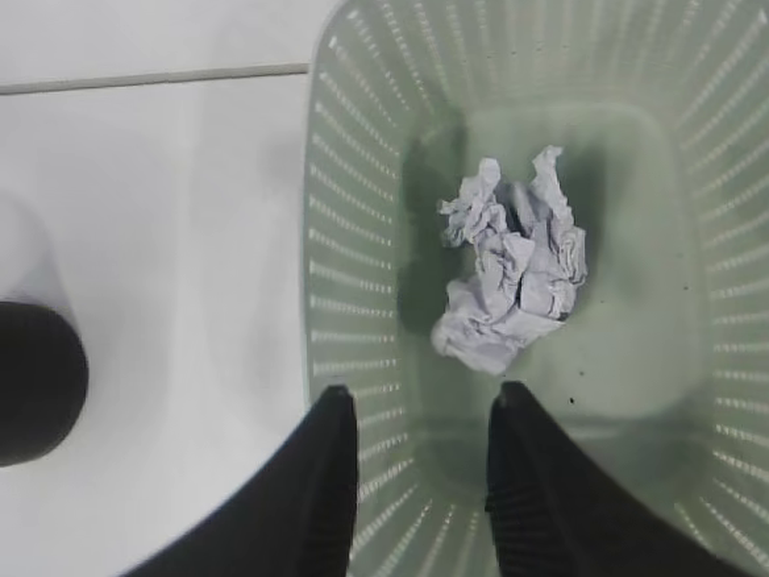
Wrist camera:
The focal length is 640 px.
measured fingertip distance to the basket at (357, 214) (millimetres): 144
